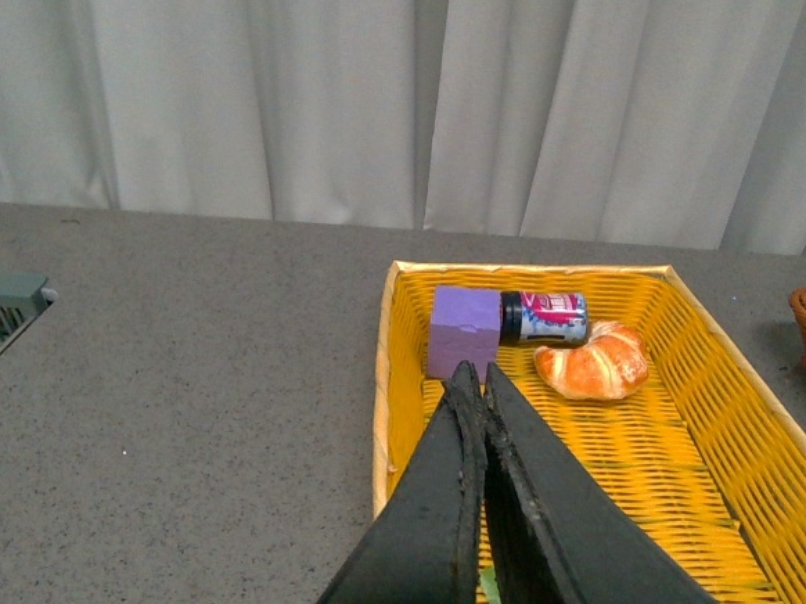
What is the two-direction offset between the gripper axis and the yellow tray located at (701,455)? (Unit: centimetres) right 21.0; down 26.5
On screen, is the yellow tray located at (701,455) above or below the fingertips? below
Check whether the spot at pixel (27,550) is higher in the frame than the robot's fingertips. no
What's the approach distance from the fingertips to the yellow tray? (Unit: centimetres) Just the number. 22.2
